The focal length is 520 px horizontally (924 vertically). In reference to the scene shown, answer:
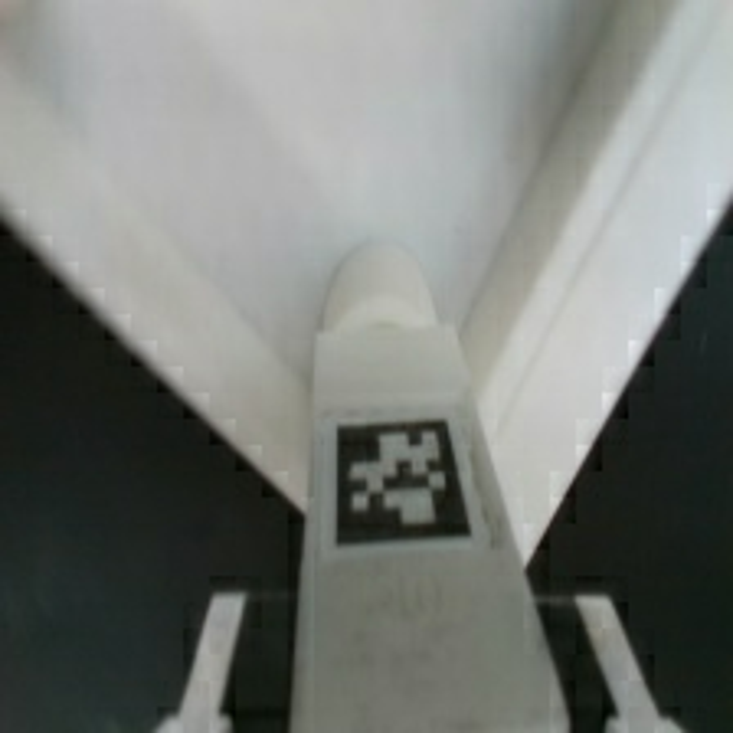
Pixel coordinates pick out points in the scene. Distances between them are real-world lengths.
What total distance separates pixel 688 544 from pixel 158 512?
0.174 m

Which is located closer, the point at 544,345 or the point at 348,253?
the point at 544,345

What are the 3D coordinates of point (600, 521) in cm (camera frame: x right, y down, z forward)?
(7.5, 3.0, 16.9)

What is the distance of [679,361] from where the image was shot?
0.156 metres

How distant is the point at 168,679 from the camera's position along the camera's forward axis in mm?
184

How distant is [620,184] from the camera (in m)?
0.116

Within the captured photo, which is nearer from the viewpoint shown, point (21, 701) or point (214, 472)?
point (214, 472)

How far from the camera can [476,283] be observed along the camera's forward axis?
0.148 meters

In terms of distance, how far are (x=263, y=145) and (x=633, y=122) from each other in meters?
0.090

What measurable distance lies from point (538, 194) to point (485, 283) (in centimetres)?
2.0

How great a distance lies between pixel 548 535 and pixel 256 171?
0.368ft

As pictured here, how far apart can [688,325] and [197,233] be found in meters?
0.144

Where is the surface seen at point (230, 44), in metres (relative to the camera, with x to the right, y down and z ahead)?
(-0.036, -0.046, 0.133)

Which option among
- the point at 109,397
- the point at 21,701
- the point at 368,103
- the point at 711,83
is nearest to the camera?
the point at 711,83

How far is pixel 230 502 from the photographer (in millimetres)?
167

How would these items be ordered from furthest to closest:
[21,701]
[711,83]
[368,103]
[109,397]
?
1. [21,701]
2. [109,397]
3. [368,103]
4. [711,83]

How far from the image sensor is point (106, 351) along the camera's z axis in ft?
0.507

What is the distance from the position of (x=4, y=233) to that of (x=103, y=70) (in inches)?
1.66

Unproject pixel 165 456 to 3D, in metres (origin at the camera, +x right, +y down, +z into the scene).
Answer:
(-0.065, 0.017, 0.163)

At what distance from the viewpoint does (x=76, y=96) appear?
0.136 metres

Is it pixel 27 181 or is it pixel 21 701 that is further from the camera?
pixel 21 701

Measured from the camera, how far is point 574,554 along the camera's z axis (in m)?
0.172

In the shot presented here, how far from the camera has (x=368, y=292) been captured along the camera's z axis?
0.130 m
